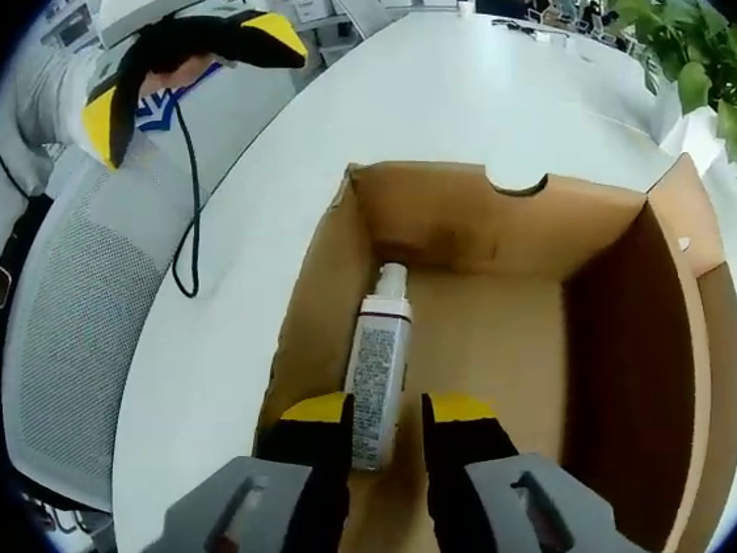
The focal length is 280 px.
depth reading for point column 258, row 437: 7 centimeters.
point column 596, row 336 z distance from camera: 12 centimeters.
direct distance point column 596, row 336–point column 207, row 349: 27 centimeters.
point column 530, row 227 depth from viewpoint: 12 centimeters.
